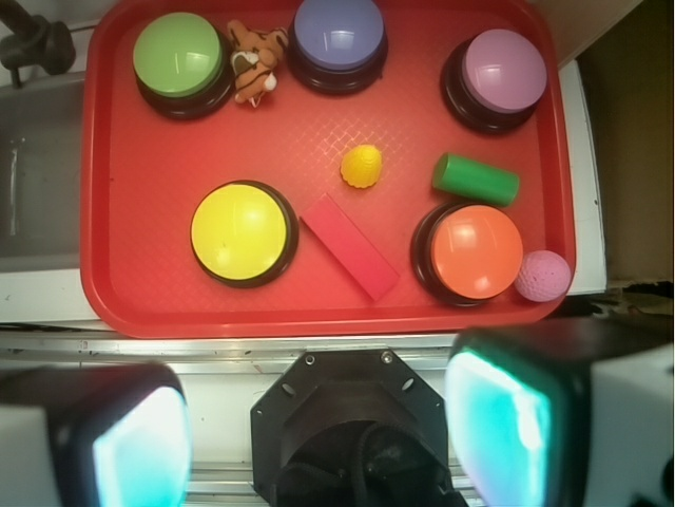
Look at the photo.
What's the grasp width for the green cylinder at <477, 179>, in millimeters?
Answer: 29 mm
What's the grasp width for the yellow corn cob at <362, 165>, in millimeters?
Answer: 33 mm
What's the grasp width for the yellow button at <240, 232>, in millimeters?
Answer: 81 mm
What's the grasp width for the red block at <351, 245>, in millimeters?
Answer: 29 mm
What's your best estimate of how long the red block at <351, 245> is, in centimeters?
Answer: 9.1 cm
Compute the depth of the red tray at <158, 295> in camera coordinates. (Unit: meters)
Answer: 0.287 m
